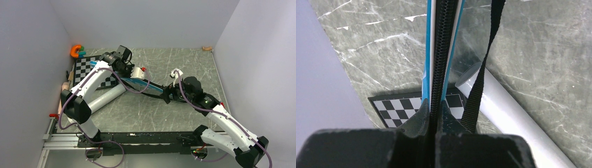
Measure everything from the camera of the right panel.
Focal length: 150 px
measured distance point (521,23) to point (358,29) (millimetres): 366
point (358,29)/point (366,92) closer to camera: point (358,29)
point (566,27)/point (504,81) farther from lens: point (504,81)
distance from camera to point (327,17) (millimetres): 385
point (322,108) vs point (521,23) closest: point (521,23)
distance from point (322,108) to point (566,27) (millimetres): 588
